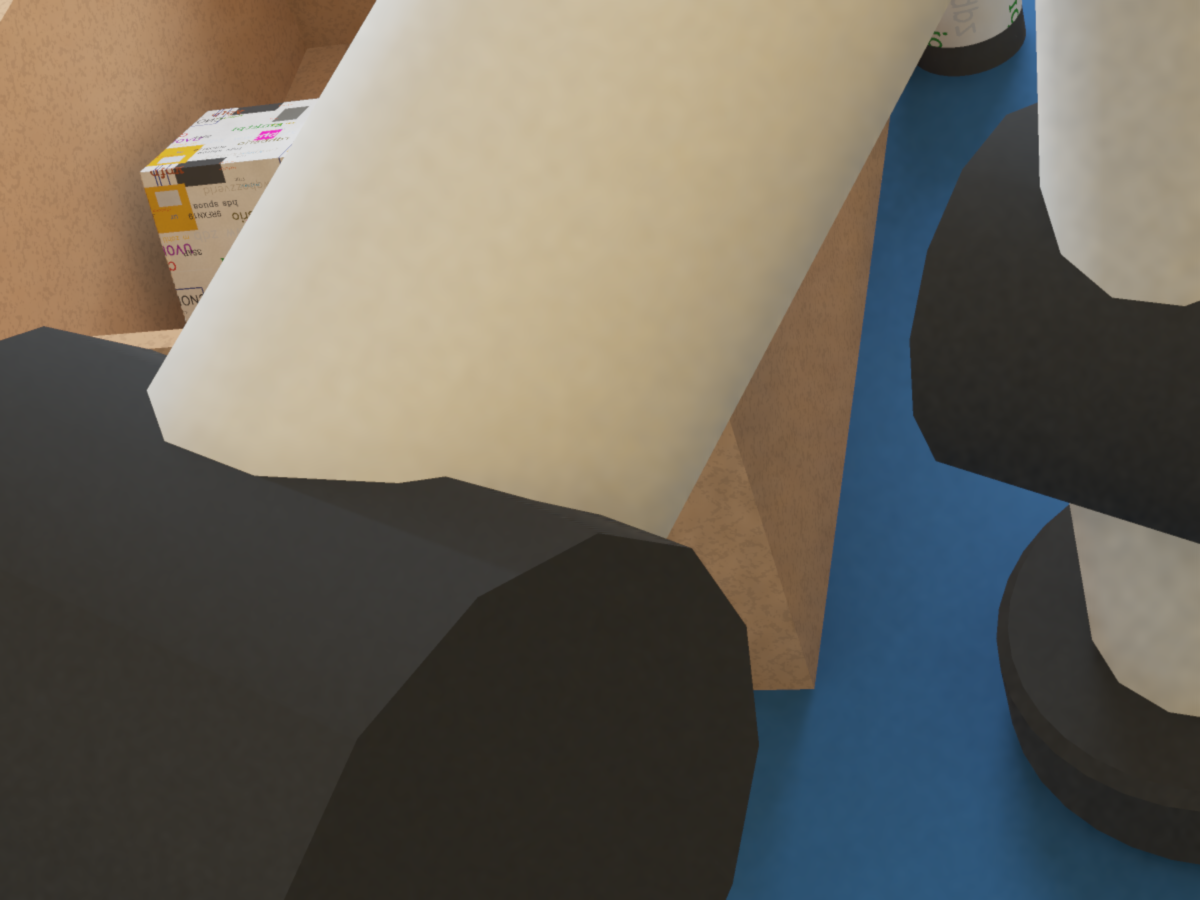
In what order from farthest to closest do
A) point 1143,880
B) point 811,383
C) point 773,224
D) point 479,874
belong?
point 811,383
point 1143,880
point 773,224
point 479,874

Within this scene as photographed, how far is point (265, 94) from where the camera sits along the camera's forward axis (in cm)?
100.1

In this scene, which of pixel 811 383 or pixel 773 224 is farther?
pixel 811 383

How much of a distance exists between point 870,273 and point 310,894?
608 mm

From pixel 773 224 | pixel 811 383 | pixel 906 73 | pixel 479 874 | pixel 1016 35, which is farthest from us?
pixel 1016 35

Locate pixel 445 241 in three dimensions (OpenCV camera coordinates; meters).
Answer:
(-0.021, -0.029, 0.298)

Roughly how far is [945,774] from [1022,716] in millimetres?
41

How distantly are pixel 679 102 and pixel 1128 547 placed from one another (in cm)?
30.7

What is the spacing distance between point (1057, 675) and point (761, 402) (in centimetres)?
11.9

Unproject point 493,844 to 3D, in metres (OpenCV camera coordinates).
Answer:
(-0.014, 0.051, 0.278)

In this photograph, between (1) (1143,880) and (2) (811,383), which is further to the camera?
(2) (811,383)

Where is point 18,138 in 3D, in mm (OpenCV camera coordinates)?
(-216, -116, 802)

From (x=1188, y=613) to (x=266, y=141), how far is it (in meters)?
0.431

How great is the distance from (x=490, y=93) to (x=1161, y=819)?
380mm

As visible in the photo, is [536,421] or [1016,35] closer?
[536,421]

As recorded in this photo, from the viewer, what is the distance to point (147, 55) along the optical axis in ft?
2.946

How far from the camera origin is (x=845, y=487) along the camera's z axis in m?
0.757

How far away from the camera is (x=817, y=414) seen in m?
0.727

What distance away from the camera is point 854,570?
0.729 m

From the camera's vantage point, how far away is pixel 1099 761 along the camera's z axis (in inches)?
24.01

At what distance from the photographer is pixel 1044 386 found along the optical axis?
0.532m

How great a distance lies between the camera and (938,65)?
35.50 inches

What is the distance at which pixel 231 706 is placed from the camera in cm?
26.0
